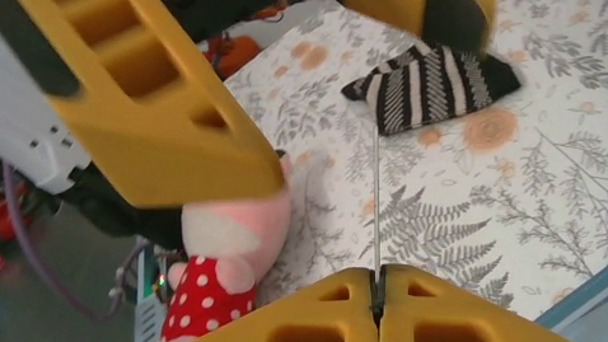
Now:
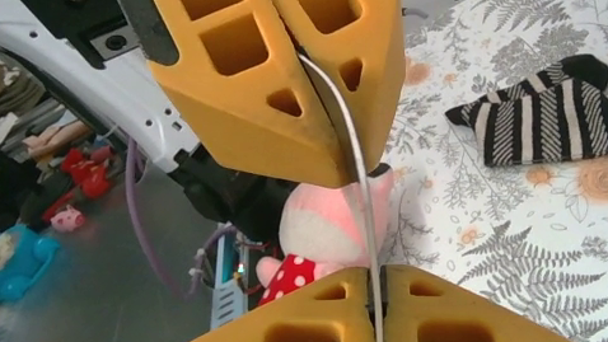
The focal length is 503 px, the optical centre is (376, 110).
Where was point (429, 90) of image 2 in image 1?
[328, 71]
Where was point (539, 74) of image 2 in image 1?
[425, 38]
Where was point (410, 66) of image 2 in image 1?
[309, 51]
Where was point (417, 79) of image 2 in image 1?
[316, 62]
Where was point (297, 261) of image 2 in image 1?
[198, 261]
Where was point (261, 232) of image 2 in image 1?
[169, 238]
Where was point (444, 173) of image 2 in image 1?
[344, 150]
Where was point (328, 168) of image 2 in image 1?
moved
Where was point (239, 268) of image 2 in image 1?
[160, 280]
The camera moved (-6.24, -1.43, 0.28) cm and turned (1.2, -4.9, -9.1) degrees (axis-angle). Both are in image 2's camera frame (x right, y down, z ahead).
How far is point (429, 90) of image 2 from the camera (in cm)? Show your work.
Match in image 1: (328, 71)
Lens distortion: small
Corrected for the turn = (328, 71) rotated by (-1.2, 4.9, 9.1) degrees = (377, 78)
Parallax in x = 377 - 429 = -52 px
Pixels from centre = 377 - 376 = 1 px
Depth = (focal length * move right - pixels from centre * move ahead) / parallax = (503 * (-6.24) - 1 * 0.28) / (-52) = (-3138.72 - 0.28) / (-52) = -3139 / (-52) = 60.4 cm
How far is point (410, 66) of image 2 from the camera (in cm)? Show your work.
Match in image 1: (309, 51)
Lens distortion: small
Corrected for the turn = (309, 51) rotated by (-1.2, 4.9, 9.1) degrees = (362, 56)
Parallax in x = 362 - 410 = -48 px
Pixels from centre = 362 - 376 = -14 px
Depth = (focal length * move right - pixels from centre * move ahead) / parallax = (503 * (-6.24) - (-14) * 0.28) / (-48) = (-3138.72 - (-3.92)) / (-48) = -3134.8 / (-48) = 65.3 cm
